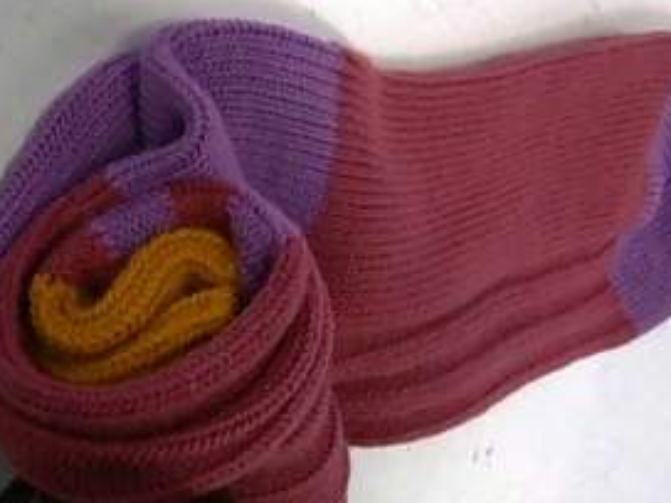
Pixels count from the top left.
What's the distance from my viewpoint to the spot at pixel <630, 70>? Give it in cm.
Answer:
~22.2 centimeters
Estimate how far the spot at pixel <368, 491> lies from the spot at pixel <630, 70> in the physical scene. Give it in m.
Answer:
~0.110 meters
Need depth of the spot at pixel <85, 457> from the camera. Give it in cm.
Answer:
~11.9 centimeters
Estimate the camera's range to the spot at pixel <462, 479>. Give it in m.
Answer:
~0.266 meters
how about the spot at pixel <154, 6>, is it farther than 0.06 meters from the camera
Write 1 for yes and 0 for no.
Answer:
1
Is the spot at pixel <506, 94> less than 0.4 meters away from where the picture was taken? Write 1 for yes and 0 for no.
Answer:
1
